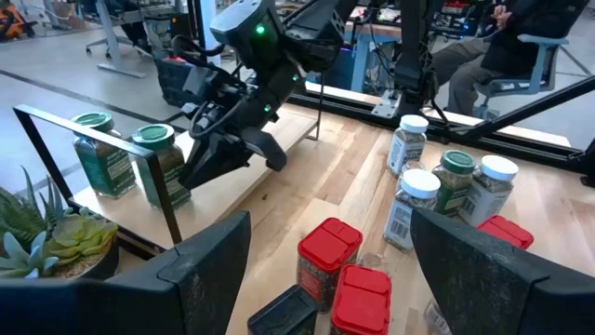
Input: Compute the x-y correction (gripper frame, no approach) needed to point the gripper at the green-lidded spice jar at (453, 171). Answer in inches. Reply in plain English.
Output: The sideways and vertical offset from the gripper's axis to the green-lidded spice jar at (453, 171) is 8.0 in right and 3.5 in down.
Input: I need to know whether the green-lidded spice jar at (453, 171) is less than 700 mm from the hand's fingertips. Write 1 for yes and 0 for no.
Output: 1
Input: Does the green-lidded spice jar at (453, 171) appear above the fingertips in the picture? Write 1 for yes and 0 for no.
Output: 1.
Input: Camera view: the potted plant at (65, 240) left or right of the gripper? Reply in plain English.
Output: Relative to my fingers, the potted plant at (65, 240) is on my left.
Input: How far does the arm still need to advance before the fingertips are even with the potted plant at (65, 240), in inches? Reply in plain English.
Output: In the gripper's forward direction, the gap from the tips to the potted plant at (65, 240) measures 6.3 in.
